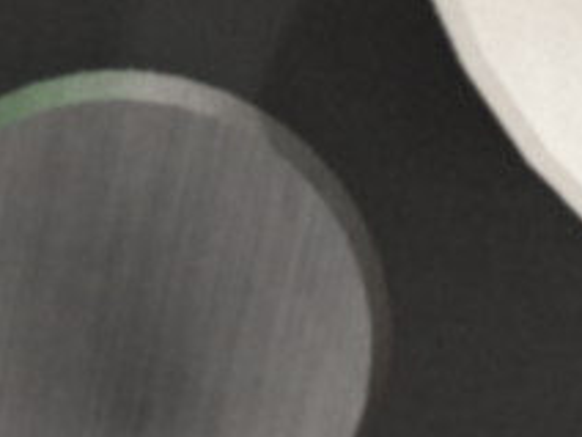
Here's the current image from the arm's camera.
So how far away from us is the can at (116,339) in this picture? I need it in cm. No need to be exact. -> 20
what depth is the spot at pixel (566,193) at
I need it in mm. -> 179
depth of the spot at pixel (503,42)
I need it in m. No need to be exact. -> 0.21
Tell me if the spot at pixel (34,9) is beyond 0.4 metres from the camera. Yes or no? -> no
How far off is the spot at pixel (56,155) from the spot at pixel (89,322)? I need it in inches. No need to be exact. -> 1
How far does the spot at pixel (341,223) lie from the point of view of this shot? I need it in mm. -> 205
